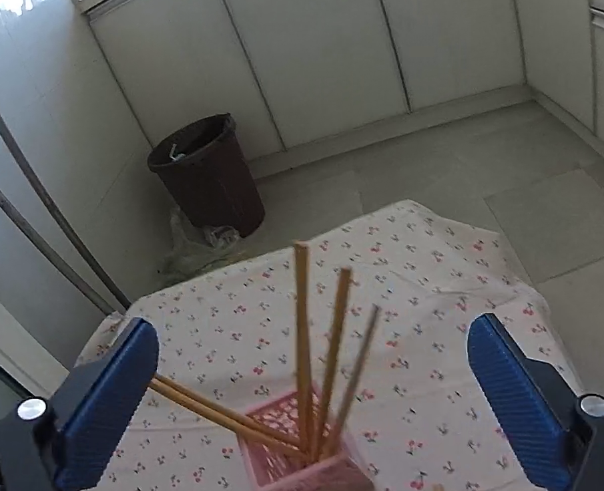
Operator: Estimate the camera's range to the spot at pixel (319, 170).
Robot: around 1264 mm
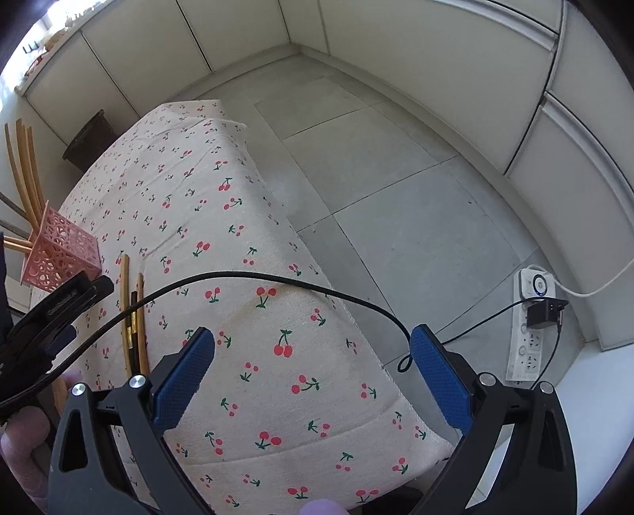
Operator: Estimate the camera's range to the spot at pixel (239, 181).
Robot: around 211 mm
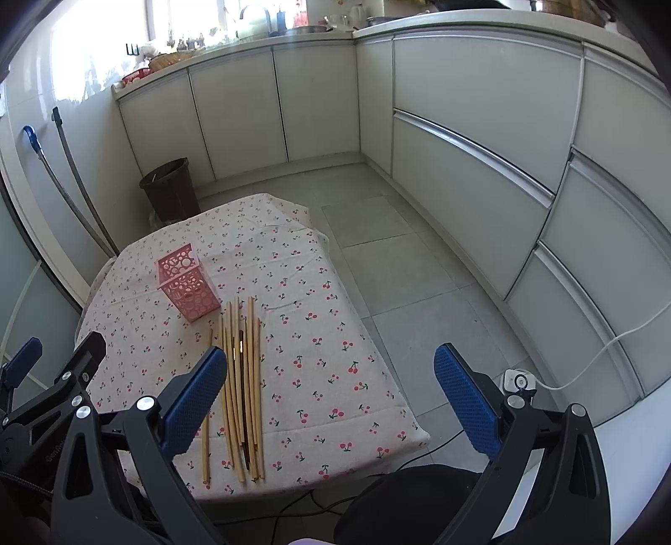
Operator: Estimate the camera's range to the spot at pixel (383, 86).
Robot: around 820 mm
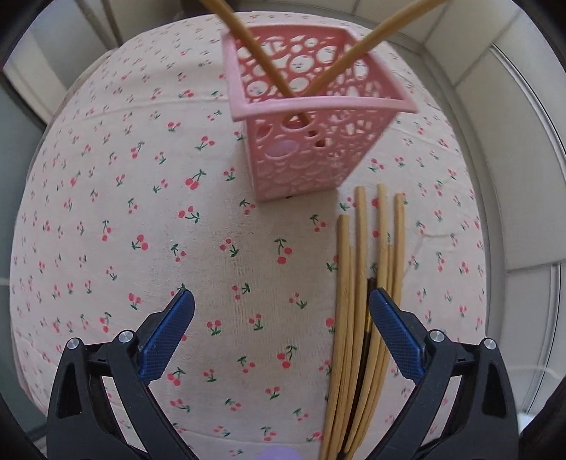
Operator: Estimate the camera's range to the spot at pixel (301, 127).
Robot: around 81 mm
